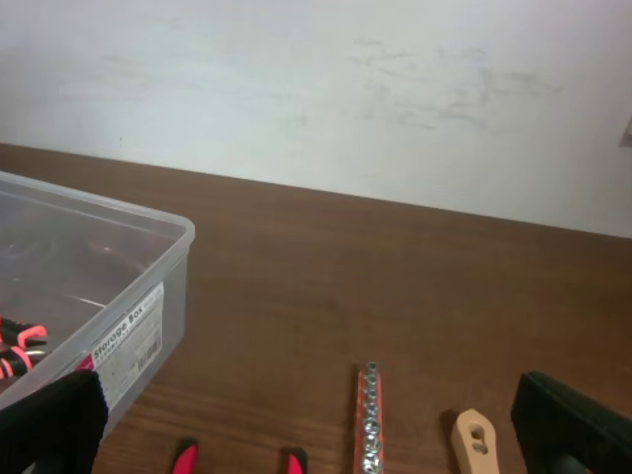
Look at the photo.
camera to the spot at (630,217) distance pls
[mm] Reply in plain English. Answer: The estimated depth of the spot at (630,217) from the camera is 602 millimetres.
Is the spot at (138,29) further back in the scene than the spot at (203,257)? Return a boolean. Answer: True
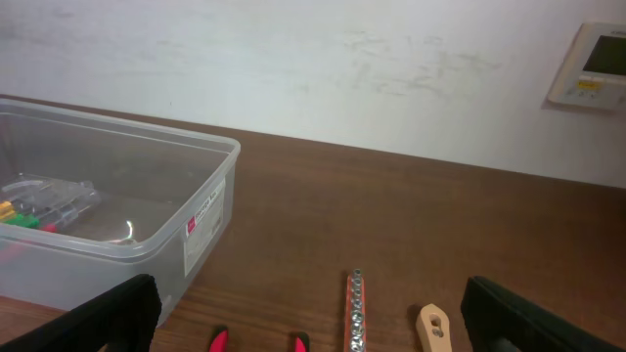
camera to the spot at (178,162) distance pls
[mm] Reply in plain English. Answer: The estimated depth of the spot at (178,162) from the camera is 367 millimetres.
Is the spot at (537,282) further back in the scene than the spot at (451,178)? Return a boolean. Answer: False
